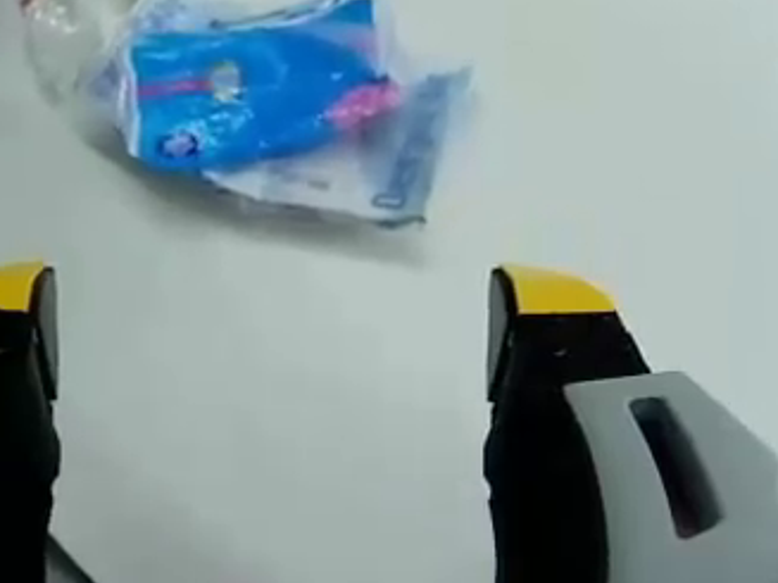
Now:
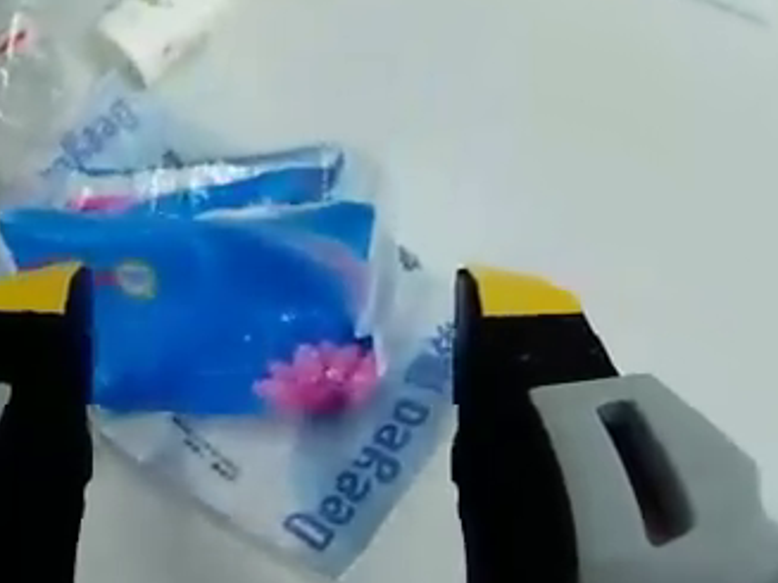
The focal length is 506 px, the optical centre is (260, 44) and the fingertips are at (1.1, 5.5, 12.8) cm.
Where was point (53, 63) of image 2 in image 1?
[83, 3]
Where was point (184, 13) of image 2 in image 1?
out of view
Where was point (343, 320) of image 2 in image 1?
[368, 72]
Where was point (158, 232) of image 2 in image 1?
[238, 40]
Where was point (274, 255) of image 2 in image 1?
[315, 43]
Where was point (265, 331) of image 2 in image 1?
[320, 89]
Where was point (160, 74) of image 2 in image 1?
out of view
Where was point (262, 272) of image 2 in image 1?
[309, 54]
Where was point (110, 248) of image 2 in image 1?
[211, 55]
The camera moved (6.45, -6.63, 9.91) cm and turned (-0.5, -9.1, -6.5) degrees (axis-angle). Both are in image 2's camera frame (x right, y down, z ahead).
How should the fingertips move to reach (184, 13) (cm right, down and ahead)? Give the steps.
In image 1: out of view, so can't triangulate
Depth ≈ 29.9 cm
Right of the camera = (x - centre x) · depth / focal length = (184 - 260) · 29.9 / 506 = -4.5 cm
Down from the camera = (y - centre y) · depth / focal length = (13 - 44) · 29.9 / 506 = -1.8 cm
Offset = (right, down, depth) - fingertips = (-4.5, -1.8, 29.9) - (1.1, 5.5, 12.8) = (-5.6, -7.3, 17.1) cm
Between the fingers? no
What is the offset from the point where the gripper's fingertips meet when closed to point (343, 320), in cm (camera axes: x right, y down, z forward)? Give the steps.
In image 1: (368, 72)
Lens distortion: too large to triangulate
Depth ≈ 14.0 cm
Right of the camera ≈ 2.6 cm
Down from the camera ≈ 8.6 cm
Offset = (right, down, depth) - fingertips = (2.6, 8.6, 14.0) - (1.1, 5.5, 12.8) = (1.5, 3.1, 1.2) cm
Between the fingers? no
